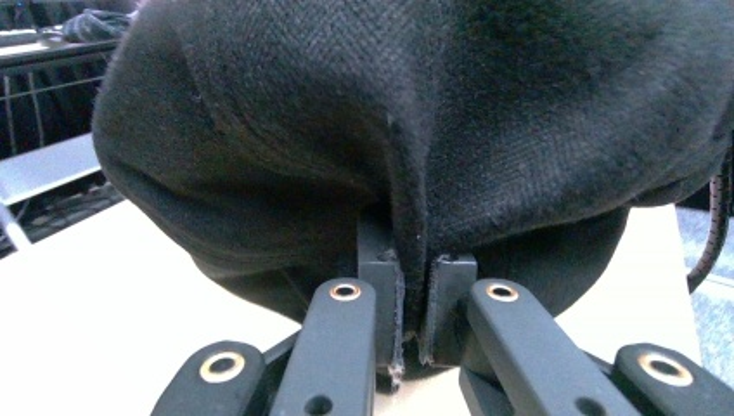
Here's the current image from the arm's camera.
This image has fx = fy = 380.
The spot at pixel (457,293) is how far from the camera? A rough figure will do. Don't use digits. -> three inches
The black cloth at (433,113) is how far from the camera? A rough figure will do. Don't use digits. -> three inches
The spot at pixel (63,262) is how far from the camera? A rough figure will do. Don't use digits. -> fifteen inches
